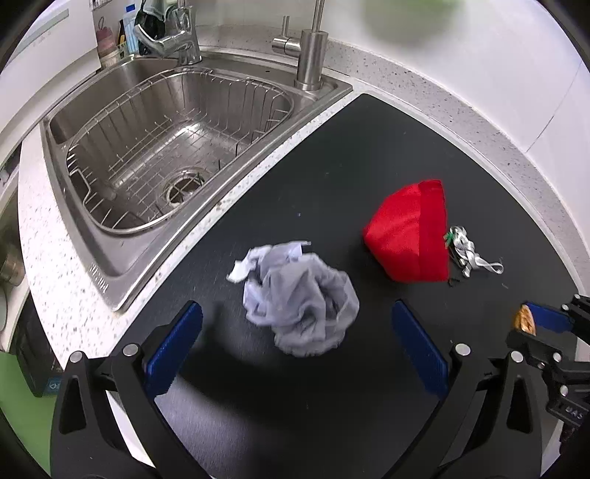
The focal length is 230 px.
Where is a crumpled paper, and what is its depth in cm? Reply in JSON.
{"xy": [301, 300], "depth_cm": 9.7}
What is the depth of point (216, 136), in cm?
39.1
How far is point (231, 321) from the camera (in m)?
0.13
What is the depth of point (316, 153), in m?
0.20
